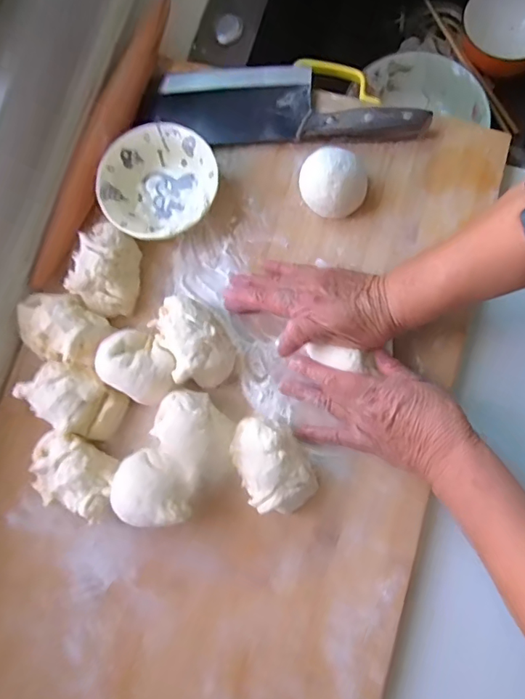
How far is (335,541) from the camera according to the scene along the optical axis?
414 millimetres

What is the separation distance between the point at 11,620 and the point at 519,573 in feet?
1.353

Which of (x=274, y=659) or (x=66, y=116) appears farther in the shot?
(x=66, y=116)

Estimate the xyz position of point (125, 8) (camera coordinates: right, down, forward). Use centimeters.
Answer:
(-14.4, -39.3, 60.0)

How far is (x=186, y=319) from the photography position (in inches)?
17.00

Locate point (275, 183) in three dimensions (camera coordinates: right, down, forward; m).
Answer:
(0.021, -0.167, 0.492)

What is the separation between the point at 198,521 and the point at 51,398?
0.158 meters

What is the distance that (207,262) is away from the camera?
486 millimetres

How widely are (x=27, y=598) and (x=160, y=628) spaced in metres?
0.115

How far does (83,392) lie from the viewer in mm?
446

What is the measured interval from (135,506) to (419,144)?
409 mm

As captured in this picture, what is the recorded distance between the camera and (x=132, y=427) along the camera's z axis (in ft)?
1.584

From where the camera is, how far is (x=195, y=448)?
413 millimetres

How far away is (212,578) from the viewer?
43.0 centimetres

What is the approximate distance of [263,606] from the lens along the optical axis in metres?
0.419

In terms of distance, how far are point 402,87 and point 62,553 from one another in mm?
715

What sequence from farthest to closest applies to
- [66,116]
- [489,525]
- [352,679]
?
[66,116] → [352,679] → [489,525]

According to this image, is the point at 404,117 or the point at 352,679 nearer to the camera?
the point at 352,679

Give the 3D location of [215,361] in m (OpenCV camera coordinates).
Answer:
(-0.032, 0.009, 0.429)

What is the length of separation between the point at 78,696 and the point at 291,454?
0.866 ft

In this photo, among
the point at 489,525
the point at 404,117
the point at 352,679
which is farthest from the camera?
the point at 404,117

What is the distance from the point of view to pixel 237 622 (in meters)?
0.421

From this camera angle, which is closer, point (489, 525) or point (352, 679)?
point (489, 525)
